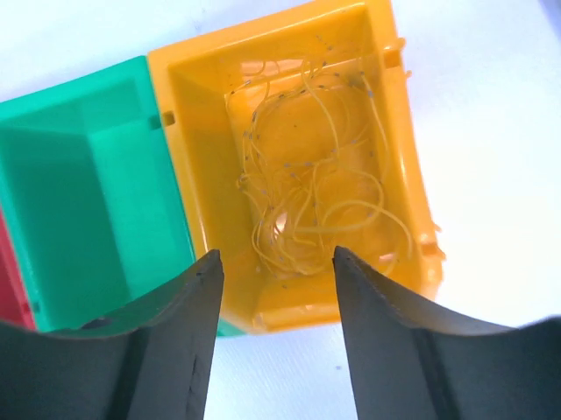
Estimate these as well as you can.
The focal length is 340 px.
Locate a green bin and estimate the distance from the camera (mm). (88, 193), 260 mm
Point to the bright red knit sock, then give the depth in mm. No bright red knit sock in view
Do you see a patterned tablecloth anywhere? No
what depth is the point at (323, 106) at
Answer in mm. 227 mm
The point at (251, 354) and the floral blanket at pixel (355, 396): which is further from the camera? Not found
